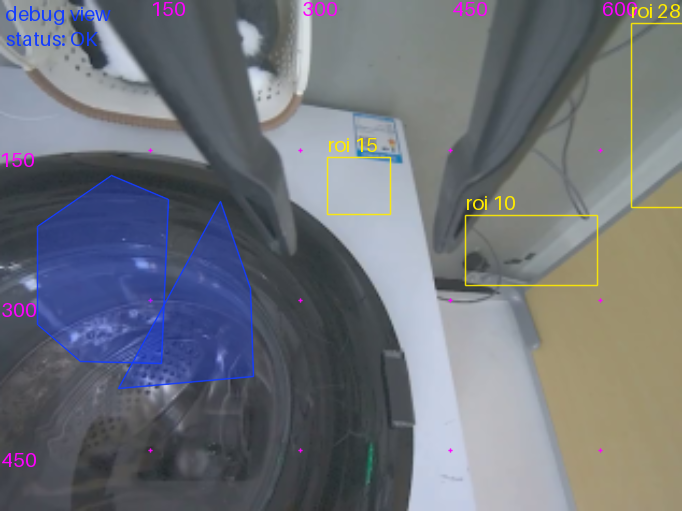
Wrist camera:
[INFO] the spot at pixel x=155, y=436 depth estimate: 12.1 in
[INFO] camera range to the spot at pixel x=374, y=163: 19.4 in
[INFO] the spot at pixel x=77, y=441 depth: 11.7 in
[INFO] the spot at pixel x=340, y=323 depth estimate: 12.7 in
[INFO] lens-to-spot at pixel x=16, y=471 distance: 10.8 in
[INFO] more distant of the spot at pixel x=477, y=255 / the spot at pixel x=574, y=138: the spot at pixel x=477, y=255
